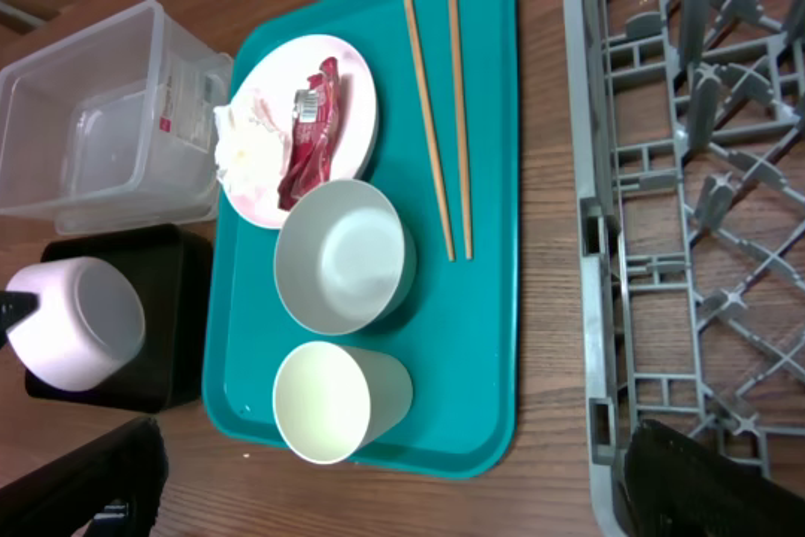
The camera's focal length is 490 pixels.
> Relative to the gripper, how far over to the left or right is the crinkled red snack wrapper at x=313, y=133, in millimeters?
Left by 75 millimeters
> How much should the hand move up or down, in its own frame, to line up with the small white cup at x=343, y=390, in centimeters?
Down by 12.7 centimeters
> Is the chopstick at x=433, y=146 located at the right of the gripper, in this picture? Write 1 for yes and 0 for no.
1
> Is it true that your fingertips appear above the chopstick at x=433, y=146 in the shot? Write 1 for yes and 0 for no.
0
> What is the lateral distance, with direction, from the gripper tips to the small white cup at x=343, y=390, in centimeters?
Left by 3.3 centimeters
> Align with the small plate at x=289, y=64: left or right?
Left
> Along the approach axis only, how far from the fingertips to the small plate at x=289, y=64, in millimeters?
433 millimeters
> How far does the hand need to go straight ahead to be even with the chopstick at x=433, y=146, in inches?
12.7 inches
